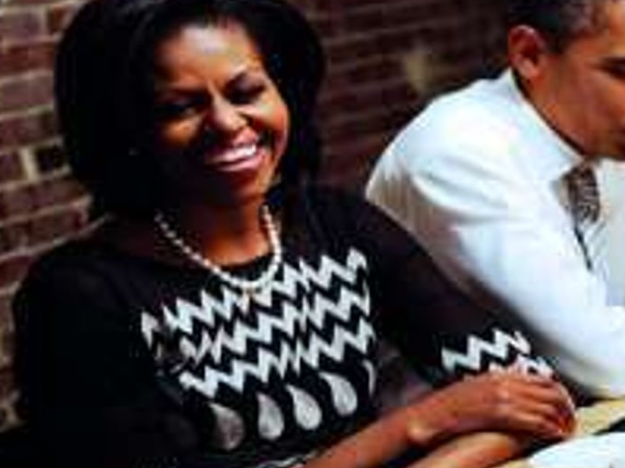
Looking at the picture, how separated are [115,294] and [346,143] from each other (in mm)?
2513

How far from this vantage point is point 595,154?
2.95 m

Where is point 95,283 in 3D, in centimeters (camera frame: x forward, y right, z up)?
(228, -29, -7)

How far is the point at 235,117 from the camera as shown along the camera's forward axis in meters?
2.40

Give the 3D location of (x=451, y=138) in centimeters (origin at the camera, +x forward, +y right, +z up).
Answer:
(282, 23, 16)

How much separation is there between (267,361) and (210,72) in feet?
1.37

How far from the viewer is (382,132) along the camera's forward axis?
4900 millimetres

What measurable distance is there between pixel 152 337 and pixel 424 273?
17.6 inches

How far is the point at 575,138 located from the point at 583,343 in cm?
50

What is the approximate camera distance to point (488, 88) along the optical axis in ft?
9.77

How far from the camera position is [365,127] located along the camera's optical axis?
4831 mm

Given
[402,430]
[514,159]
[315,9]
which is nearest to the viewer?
[402,430]

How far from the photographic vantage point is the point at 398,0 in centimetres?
497

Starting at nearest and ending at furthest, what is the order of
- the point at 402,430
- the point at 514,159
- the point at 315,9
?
1. the point at 402,430
2. the point at 514,159
3. the point at 315,9

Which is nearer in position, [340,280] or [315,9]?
[340,280]

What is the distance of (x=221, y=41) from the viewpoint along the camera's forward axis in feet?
7.93

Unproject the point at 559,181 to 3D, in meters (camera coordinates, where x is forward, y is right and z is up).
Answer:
(2.87, 0.42, 0.09)

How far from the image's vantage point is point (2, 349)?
366 centimetres

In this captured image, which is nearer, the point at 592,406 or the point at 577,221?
the point at 592,406

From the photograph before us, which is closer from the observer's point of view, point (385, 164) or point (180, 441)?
point (180, 441)

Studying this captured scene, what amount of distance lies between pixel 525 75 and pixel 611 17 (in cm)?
21

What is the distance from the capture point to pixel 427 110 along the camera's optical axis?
2943 mm

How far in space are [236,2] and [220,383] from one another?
0.57 meters
